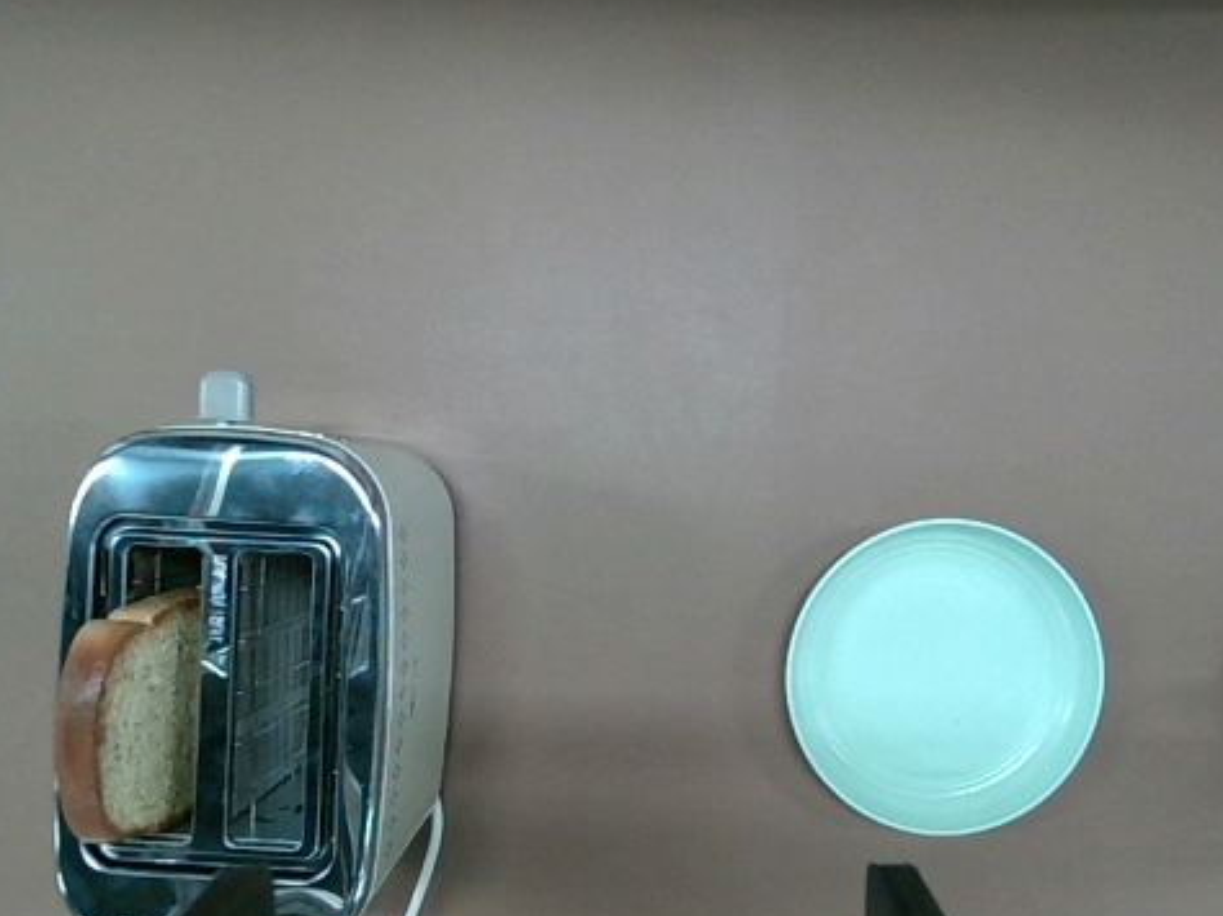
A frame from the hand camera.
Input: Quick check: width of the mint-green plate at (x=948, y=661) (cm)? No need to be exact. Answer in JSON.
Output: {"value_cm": 20}
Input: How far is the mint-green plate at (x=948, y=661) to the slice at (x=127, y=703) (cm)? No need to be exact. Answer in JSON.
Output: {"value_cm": 47}
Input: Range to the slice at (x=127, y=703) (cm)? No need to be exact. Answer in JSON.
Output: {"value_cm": 43}
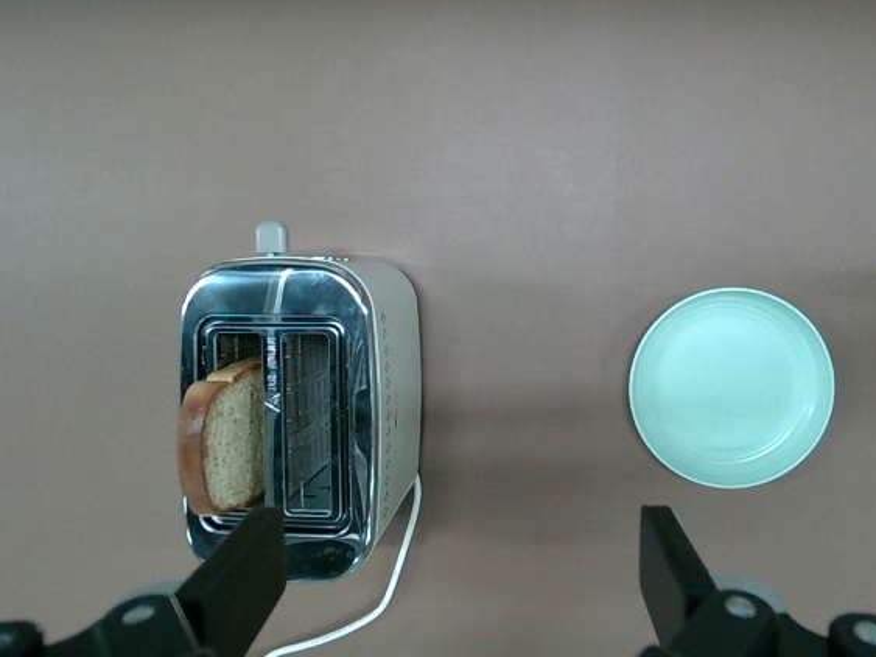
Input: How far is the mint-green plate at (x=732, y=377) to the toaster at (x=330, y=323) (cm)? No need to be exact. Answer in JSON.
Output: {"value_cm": 40}
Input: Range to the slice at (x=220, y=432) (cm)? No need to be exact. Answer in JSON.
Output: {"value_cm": 43}
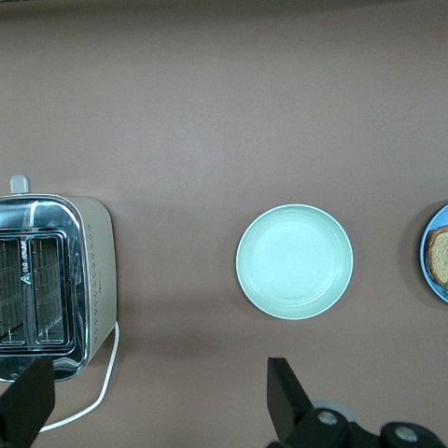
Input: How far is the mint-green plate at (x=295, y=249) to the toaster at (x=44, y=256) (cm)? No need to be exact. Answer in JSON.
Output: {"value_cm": 41}
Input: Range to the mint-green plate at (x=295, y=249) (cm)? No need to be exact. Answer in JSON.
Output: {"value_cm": 63}
